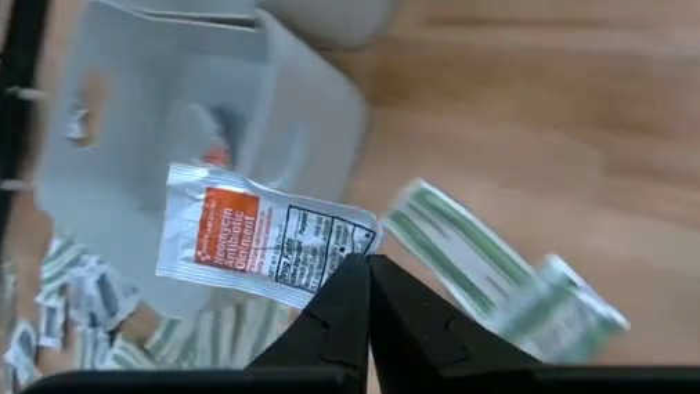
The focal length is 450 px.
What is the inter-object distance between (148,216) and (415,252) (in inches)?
8.14

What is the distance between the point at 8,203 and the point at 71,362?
24.2cm

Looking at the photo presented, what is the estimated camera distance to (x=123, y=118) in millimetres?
315

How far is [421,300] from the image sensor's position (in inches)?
3.10

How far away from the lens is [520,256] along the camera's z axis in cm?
19.3

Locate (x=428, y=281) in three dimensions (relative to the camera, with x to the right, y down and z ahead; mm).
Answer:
(37, 40, 215)

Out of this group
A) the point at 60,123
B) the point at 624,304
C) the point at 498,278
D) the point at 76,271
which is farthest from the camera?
the point at 76,271

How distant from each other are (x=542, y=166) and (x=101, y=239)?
242 millimetres

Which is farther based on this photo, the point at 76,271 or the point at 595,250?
the point at 76,271

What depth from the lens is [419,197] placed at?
0.221 metres

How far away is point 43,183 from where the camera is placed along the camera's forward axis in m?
0.284

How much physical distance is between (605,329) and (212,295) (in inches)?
6.30

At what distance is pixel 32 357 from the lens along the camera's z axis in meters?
0.432

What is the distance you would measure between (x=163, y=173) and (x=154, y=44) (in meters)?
0.094

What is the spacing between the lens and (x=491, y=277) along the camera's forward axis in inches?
7.83

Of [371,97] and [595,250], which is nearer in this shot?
[595,250]

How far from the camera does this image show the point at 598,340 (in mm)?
175

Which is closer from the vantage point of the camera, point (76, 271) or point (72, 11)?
point (76, 271)

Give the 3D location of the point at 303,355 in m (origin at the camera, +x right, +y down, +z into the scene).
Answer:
(-0.006, 0.021, 0.060)

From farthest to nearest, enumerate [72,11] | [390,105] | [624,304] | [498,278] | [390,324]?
[72,11] > [390,105] > [498,278] > [624,304] > [390,324]

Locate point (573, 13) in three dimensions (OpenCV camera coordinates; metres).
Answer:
(0.094, -0.077, 0.191)

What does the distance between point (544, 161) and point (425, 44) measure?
8.4 cm

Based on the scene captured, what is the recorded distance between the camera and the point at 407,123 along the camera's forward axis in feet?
0.752
